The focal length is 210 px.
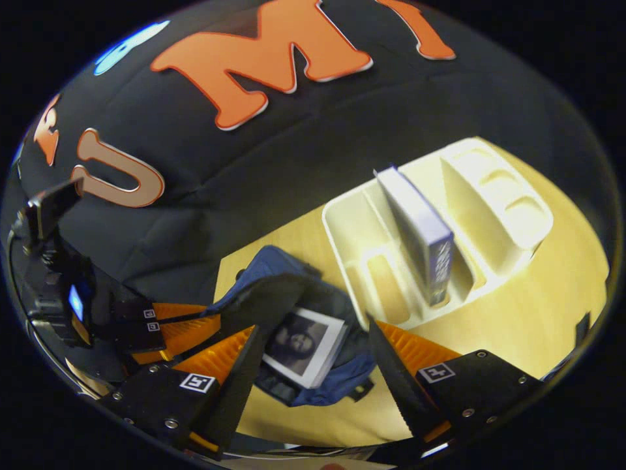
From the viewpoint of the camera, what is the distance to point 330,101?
35.4 centimetres

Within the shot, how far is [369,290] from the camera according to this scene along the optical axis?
1.304 feet

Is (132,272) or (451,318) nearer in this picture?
(451,318)

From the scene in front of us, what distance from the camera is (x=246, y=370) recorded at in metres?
0.094

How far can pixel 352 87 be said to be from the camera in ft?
1.082

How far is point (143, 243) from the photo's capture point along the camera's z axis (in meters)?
0.504

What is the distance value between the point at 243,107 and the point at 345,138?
24.4 cm

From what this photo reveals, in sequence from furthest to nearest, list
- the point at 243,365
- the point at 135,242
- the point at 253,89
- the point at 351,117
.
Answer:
the point at 135,242 → the point at 351,117 → the point at 253,89 → the point at 243,365

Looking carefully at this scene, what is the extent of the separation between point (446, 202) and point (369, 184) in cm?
19.3

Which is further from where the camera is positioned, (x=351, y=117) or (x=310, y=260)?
(x=310, y=260)

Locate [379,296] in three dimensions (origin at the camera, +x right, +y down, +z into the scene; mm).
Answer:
(133, 135, 383)

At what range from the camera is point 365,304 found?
1.110 feet

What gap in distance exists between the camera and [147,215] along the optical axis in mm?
444

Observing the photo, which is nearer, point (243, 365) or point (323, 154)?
point (243, 365)

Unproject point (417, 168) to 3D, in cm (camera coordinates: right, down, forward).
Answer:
(18.5, -13.4, 32.0)

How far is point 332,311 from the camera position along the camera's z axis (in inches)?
13.87

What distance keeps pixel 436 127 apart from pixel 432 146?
0.249 ft

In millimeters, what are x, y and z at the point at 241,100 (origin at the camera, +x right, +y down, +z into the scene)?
(-132, -292, 305)

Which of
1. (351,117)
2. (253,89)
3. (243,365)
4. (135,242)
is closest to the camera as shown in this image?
(243,365)

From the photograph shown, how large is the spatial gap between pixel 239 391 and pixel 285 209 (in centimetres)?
53.1

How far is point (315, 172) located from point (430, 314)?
1.454 feet

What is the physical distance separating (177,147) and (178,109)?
98 millimetres

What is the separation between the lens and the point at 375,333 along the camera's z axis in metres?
0.127
